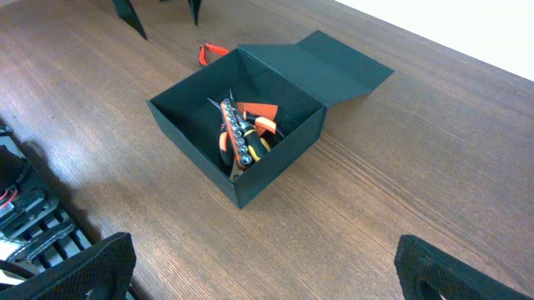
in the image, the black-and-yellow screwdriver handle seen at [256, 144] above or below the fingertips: Above.
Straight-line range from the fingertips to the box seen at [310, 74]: 422 millimeters.
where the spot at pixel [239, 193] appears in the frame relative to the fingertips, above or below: Above.
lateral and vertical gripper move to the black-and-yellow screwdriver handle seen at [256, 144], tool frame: Left 14 millimeters, down 90 millimeters.
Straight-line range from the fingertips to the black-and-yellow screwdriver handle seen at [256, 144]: 312 millimeters.
